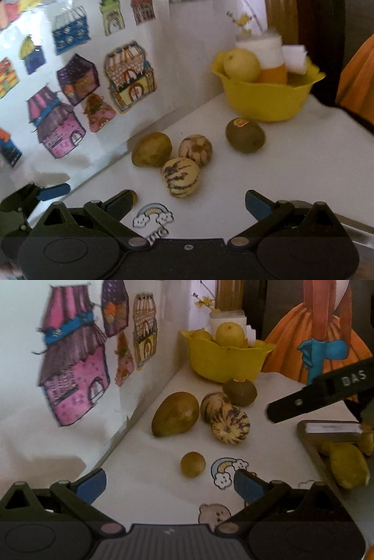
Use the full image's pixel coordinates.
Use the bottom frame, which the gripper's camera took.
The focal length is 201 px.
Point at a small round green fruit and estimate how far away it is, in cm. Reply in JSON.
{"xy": [193, 465], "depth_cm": 20.1}
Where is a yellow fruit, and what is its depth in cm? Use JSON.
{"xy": [230, 334], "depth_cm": 31.4}
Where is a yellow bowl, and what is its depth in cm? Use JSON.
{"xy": [225, 362], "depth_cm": 36.1}
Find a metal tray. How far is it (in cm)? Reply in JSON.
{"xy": [311, 439], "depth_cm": 26.3}
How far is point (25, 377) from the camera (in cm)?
10.0
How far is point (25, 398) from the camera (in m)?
0.103
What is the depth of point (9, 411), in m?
0.093
